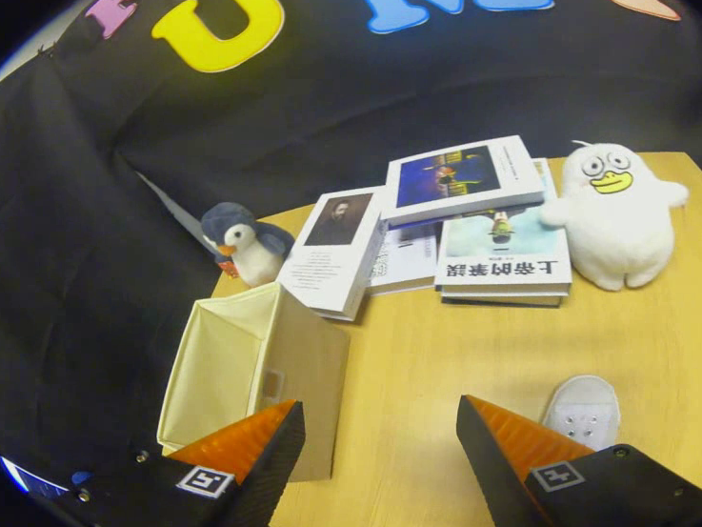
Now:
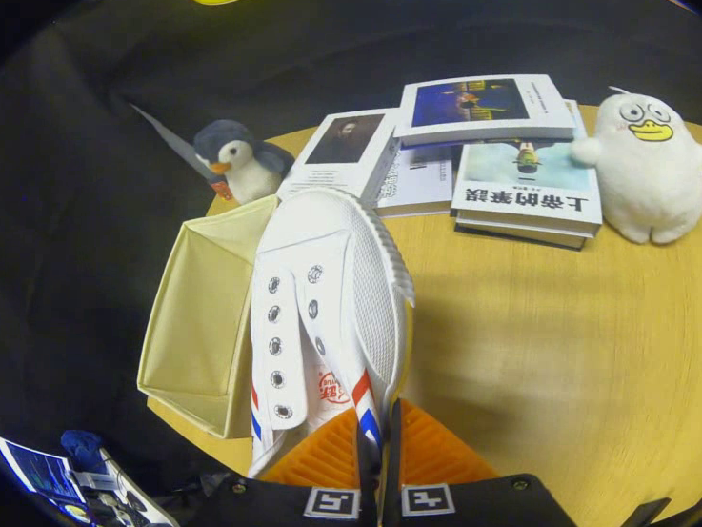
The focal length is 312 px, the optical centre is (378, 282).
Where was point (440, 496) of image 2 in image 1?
on the gripper
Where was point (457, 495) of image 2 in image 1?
on the gripper
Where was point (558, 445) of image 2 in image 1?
hidden
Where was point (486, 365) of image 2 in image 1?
hidden
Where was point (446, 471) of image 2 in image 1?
on the gripper
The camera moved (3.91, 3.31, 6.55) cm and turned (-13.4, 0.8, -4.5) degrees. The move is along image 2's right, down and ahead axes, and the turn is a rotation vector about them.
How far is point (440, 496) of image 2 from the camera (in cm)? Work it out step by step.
In image 1: it moves with the camera, so can't triangulate
Estimated depth ≈ 6.1 cm
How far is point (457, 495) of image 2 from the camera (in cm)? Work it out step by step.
In image 1: it moves with the camera, so can't triangulate
Estimated depth ≈ 6.0 cm
